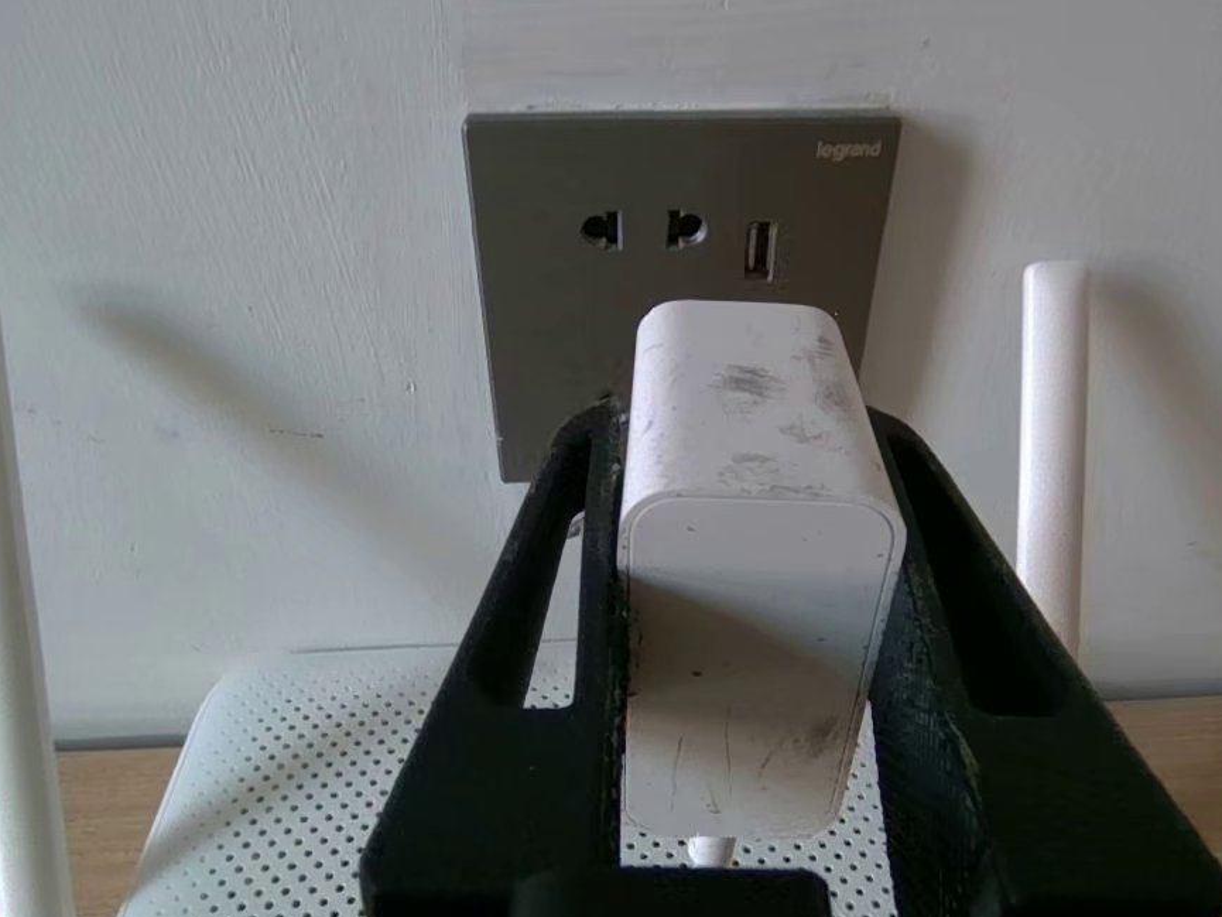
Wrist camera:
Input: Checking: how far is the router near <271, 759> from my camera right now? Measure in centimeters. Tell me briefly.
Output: The camera sees the router near <271, 759> at a depth of 23.8 centimetres.
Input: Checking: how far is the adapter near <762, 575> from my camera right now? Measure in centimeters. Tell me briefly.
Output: The camera sees the adapter near <762, 575> at a depth of 9.6 centimetres.
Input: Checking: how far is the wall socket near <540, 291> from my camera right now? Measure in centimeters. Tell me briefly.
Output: The camera sees the wall socket near <540, 291> at a depth of 20.3 centimetres.
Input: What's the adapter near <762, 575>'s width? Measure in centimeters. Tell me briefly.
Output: To grasp the adapter near <762, 575>, the gripper must open about 2.9 centimetres.
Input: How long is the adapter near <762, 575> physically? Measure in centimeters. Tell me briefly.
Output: Measured along its longest side, the adapter near <762, 575> is about 7.0 centimetres.
